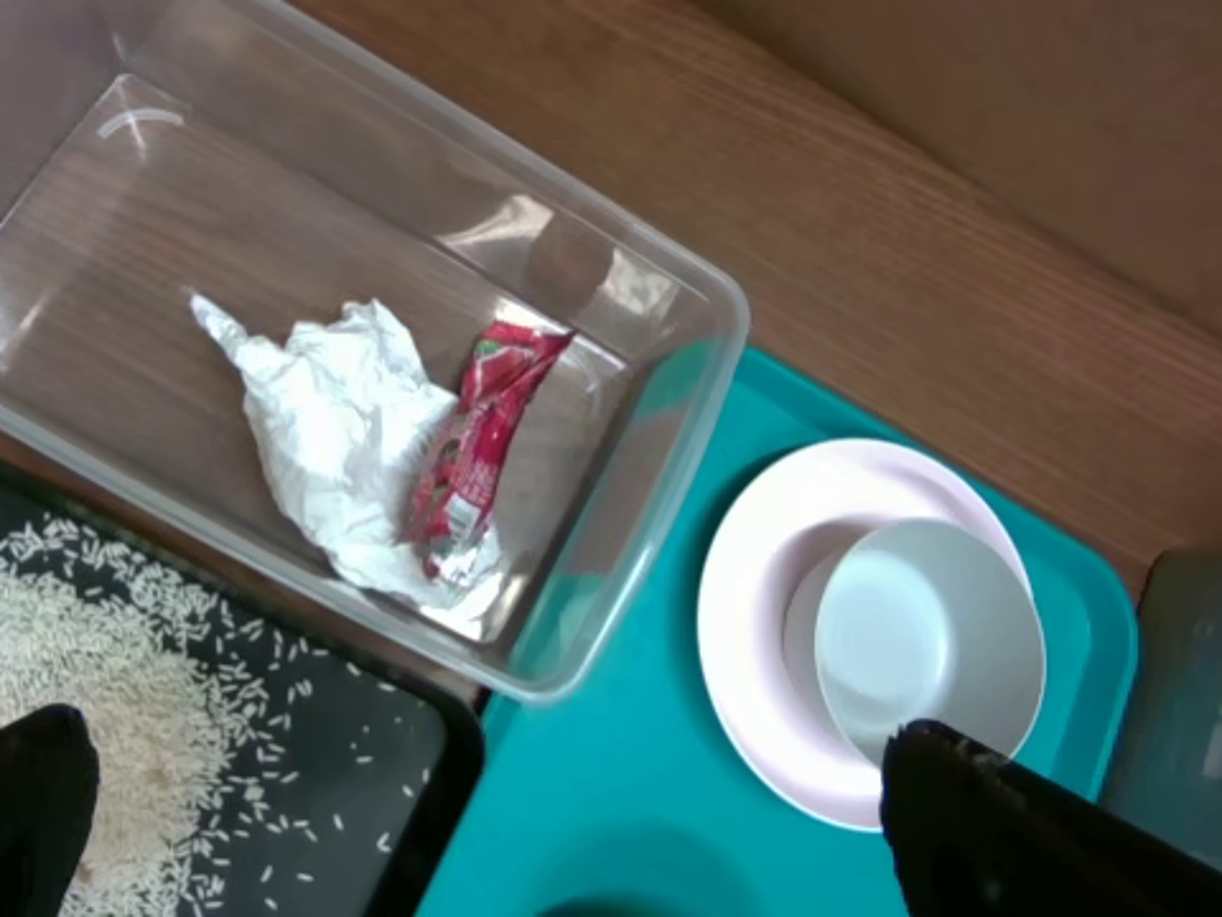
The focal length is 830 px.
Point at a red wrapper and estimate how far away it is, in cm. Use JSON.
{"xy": [518, 352], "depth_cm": 39.7}
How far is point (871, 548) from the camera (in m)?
0.413
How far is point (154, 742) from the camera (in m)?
0.349
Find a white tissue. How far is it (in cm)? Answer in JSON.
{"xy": [347, 408], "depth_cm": 34.6}
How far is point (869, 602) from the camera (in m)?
0.420
